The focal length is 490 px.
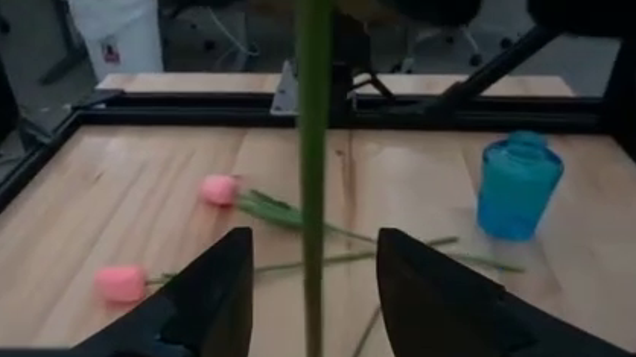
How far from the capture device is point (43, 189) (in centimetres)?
56.1

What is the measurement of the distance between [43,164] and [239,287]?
623 mm

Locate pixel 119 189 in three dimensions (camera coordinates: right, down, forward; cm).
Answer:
(-23.3, 1.2, 56.1)

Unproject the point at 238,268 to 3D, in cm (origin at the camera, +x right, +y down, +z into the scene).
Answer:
(-1.4, 1.5, 8.3)

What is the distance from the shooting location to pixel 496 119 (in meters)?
0.66

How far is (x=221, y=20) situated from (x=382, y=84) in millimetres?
2859

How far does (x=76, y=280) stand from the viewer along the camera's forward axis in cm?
44.3

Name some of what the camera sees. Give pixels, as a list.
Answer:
- green stem (311, 119)

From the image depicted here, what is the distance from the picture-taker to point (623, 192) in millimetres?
555

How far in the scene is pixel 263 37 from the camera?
3.31 m

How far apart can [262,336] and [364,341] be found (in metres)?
0.08

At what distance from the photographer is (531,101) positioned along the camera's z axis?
2.263 ft

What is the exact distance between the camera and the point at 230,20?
10.725 feet

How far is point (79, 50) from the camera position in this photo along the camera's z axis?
10.233 ft

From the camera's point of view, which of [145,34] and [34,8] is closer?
[145,34]

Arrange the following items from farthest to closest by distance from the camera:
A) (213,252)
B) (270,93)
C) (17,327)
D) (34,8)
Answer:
(34,8)
(270,93)
(17,327)
(213,252)

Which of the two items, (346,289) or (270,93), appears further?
(270,93)

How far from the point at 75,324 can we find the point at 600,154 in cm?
60.5
